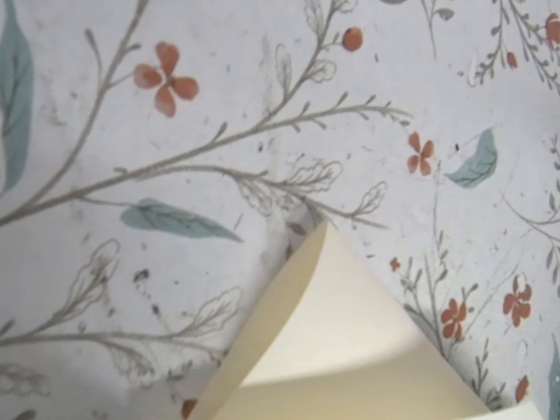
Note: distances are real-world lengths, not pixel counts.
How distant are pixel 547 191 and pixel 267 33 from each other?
0.431 feet

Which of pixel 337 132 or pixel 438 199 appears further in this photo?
pixel 438 199

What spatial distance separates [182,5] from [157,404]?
8.1 centimetres

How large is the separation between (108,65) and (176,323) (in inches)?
2.07

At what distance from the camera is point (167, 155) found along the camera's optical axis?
0.315 ft

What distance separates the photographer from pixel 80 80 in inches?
3.34

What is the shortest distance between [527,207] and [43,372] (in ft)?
0.562

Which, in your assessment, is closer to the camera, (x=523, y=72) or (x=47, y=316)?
(x=47, y=316)

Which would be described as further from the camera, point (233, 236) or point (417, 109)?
point (417, 109)

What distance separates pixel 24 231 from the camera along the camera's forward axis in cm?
7.6

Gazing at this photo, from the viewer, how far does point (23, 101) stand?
78mm

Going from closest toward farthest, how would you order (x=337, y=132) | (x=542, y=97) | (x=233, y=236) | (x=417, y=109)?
(x=233, y=236)
(x=337, y=132)
(x=417, y=109)
(x=542, y=97)

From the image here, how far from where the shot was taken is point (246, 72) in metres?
0.110

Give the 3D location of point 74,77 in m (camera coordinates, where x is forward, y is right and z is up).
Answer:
(0.084, -0.040, 0.024)

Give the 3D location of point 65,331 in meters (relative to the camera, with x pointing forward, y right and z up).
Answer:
(0.080, -0.042, -0.022)

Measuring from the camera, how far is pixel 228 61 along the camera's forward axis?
107 mm

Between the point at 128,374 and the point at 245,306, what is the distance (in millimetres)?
32

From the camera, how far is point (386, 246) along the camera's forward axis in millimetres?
139

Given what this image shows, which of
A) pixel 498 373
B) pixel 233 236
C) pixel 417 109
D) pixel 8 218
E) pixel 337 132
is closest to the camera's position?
pixel 8 218

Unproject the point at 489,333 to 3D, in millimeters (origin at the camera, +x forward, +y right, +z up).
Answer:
(170, 67, -39)

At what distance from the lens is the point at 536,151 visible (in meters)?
0.191

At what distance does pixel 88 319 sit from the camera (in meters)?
0.083

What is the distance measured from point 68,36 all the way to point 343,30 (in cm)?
7.4
